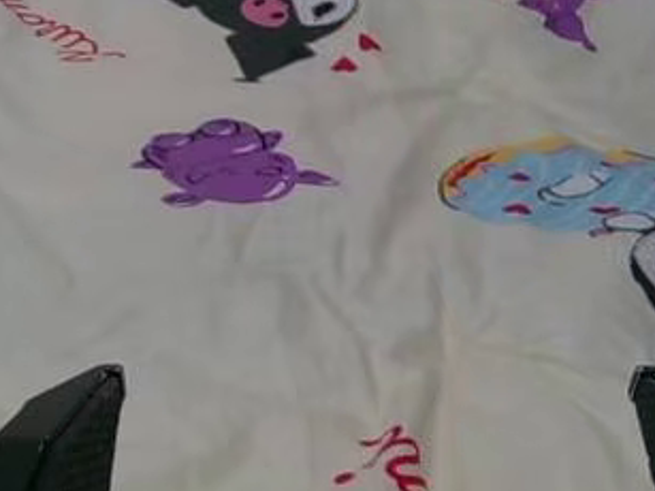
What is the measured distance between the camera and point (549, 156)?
1.705ft

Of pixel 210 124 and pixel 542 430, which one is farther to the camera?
pixel 210 124

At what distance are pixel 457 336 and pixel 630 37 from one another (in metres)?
0.431

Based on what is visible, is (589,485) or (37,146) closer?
(589,485)

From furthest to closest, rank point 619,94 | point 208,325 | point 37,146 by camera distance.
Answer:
point 619,94 > point 37,146 > point 208,325

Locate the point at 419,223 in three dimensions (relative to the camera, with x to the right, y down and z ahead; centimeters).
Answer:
(4.5, -1.1, 44.0)

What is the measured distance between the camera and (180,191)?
0.448 m

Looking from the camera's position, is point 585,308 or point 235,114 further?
point 235,114

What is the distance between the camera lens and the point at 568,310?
38.0 centimetres

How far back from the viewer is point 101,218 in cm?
41.9

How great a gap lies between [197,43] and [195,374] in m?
0.376

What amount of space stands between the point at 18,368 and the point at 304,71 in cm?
36.5

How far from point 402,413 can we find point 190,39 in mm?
413

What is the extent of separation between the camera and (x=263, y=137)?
51.3 centimetres

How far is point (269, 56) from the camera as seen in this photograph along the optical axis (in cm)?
64.3

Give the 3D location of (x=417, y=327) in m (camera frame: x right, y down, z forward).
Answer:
(0.037, 0.035, 0.365)

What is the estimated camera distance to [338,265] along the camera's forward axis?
0.400 meters

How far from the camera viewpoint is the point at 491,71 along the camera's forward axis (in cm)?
64.9

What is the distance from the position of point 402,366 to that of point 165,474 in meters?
0.107

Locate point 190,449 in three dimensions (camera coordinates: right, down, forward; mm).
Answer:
(-47, 69, 293)

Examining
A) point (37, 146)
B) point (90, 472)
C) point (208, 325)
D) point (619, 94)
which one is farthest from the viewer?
point (619, 94)

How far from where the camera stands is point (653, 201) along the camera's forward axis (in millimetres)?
464

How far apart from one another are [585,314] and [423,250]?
8.1 cm
